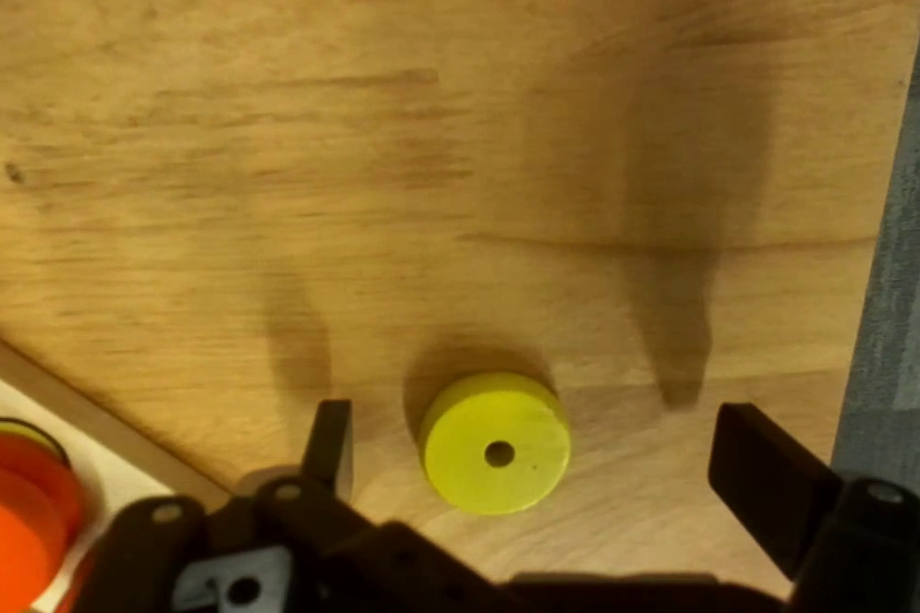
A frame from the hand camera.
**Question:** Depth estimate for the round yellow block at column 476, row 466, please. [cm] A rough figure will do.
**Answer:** 16

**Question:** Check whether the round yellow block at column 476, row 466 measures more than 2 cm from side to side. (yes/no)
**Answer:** Yes.

